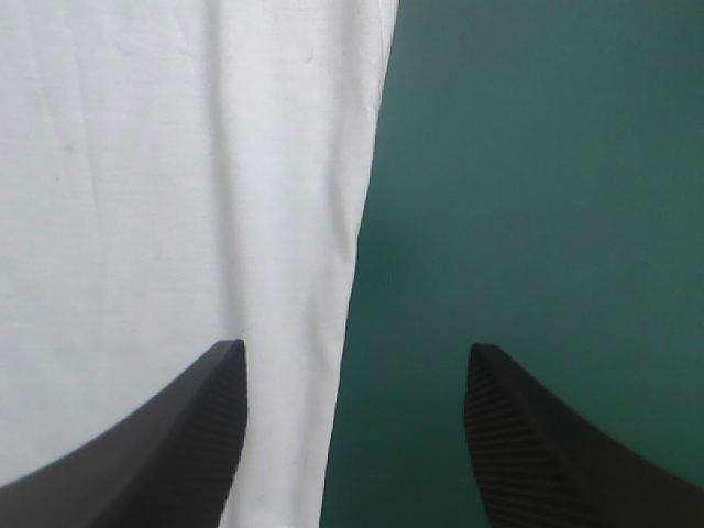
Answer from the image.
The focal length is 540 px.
1. Please find the distance between the white cloth near (187, 140) and the gripper's fingertips.
[a] 0.087 m [b] 0.045 m [c] 0.171 m [d] 0.333 m
[c]
